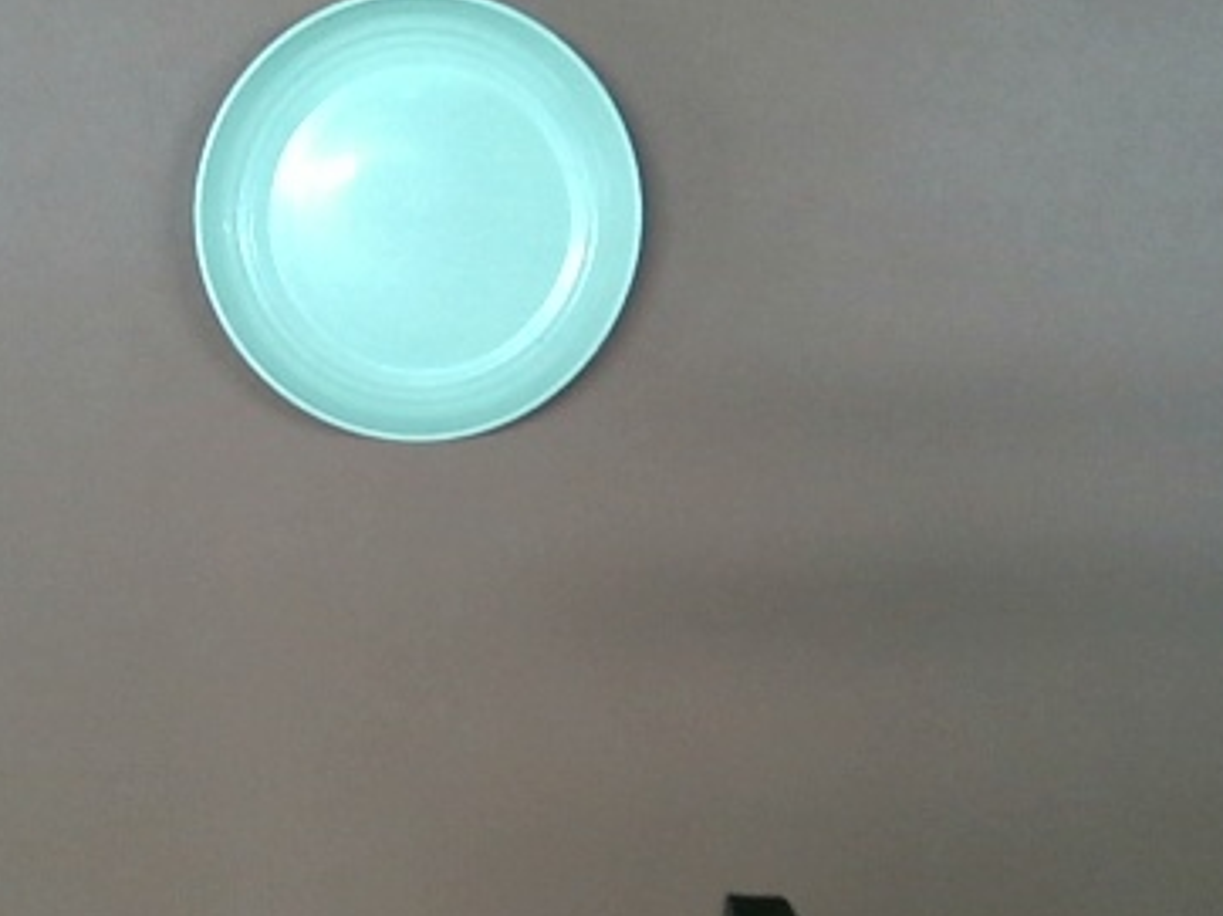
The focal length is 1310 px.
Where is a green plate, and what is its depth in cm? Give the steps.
Location: (417, 214)
Opposite edges: (194, 214), (643, 214)
Size in the image = 643 - 194 = 449 px
True size ~ 20.1 cm
Distance from the camera = focal length * true size / size in the image = 1310 * 20.1 / 449 = 58.6 cm
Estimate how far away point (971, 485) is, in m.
0.62
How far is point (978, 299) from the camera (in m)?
0.61
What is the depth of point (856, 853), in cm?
65.8
